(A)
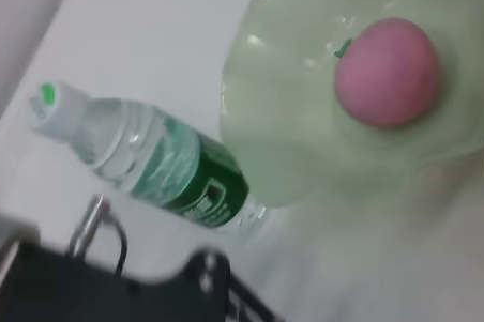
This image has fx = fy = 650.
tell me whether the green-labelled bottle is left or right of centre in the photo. left
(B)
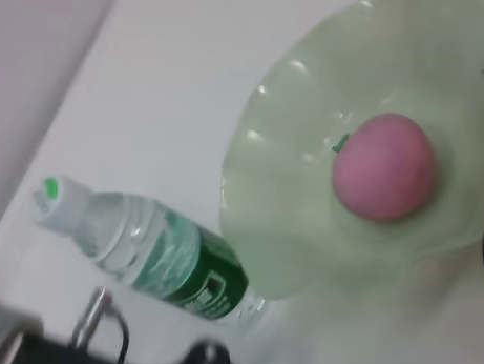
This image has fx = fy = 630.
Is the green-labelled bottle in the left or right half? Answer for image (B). left
